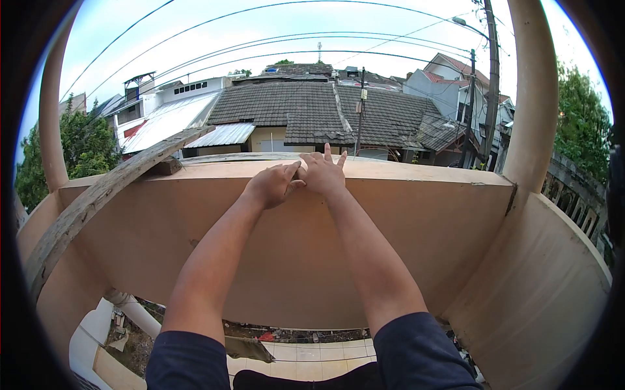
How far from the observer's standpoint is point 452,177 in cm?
53.1

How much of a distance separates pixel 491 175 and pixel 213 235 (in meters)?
0.926

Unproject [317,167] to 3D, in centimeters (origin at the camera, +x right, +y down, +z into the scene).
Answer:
(-0.4, -6.4, 44.9)

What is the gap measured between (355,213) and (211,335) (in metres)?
0.299

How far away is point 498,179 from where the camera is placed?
1.855ft

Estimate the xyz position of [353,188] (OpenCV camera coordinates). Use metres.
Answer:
(0.086, -0.019, 0.499)

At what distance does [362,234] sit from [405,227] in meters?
0.350

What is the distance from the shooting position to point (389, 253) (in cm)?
28.0

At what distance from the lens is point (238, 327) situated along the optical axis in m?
3.147

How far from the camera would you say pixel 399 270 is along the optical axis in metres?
0.257

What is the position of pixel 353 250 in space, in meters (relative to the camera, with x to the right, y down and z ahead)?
(0.055, 0.088, 0.309)

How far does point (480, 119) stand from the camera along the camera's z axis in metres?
2.894

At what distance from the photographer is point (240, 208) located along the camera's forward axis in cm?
35.6

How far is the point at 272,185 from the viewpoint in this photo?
0.419 meters

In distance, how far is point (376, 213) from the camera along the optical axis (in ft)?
1.812
